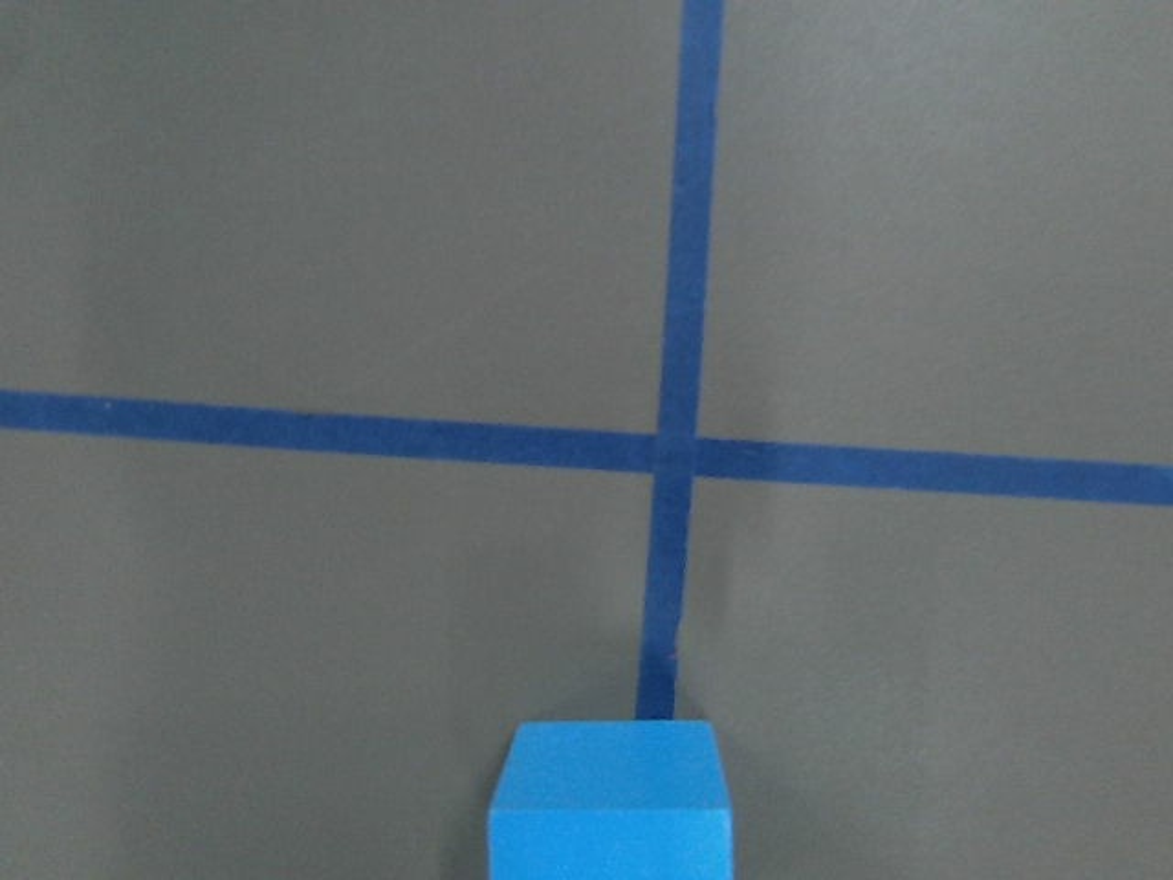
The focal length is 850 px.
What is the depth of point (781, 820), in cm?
21.9
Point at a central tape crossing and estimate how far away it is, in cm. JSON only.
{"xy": [673, 468], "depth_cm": 21.5}
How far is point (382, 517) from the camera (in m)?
0.218
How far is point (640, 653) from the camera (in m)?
0.218
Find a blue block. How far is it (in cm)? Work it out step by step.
Pixel: (600, 798)
Endpoints: (493, 800), (728, 800)
Size in the image = 728 - 493 = 235 px
Actual size ≈ 4.8 cm
Depth = focal length × actual size / size in the image = 850 × 4.8 / 235 = 17.4 cm
